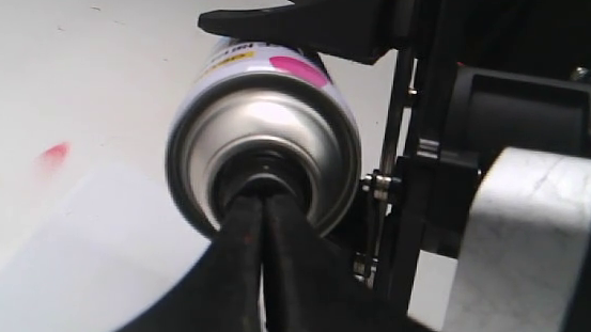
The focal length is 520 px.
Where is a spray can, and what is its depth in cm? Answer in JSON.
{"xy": [266, 133], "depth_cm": 14.1}
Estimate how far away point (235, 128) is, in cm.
14.3
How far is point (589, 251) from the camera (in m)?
0.107
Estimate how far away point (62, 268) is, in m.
0.305
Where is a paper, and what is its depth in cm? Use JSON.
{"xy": [59, 279], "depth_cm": 29.8}
